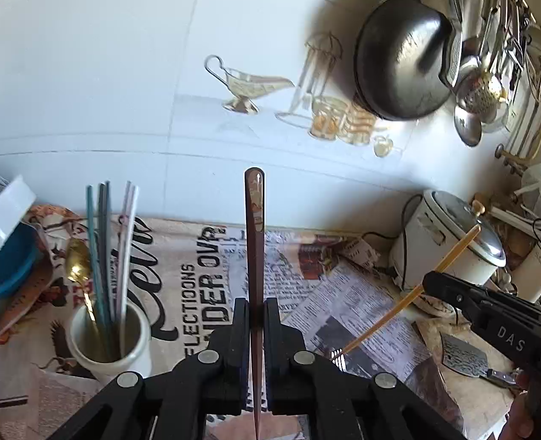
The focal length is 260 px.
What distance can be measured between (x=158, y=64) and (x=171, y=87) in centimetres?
4.1

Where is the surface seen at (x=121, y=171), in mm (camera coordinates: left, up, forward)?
(234, 81, 364)

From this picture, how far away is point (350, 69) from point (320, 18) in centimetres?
9.7

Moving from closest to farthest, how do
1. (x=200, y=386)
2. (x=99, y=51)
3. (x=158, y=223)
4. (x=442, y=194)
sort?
(x=200, y=386)
(x=99, y=51)
(x=158, y=223)
(x=442, y=194)

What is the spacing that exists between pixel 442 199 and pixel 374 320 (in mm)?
293

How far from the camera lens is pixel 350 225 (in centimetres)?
57.7

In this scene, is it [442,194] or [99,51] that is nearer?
[99,51]

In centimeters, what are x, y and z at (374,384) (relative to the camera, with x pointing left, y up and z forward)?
(-3.1, -4.7, 6.1)

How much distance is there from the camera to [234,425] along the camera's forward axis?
24.1 centimetres

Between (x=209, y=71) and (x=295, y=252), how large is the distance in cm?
38.0

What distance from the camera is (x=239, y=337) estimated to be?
0.09m

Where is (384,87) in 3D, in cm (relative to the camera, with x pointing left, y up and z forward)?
(-17.0, 19.8, 32.9)

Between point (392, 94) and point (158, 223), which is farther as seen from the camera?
point (158, 223)

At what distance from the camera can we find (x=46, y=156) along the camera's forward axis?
0.30 m

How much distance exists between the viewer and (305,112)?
0.39 meters

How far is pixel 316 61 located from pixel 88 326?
0.46 metres

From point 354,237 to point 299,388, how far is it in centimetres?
53.0

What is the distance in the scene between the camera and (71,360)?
0.23 m

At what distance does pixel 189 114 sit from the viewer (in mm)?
346

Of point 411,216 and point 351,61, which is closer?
point 351,61

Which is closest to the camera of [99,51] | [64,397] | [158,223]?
[64,397]

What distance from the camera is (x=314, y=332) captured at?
0.39 m

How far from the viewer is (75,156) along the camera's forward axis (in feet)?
1.05
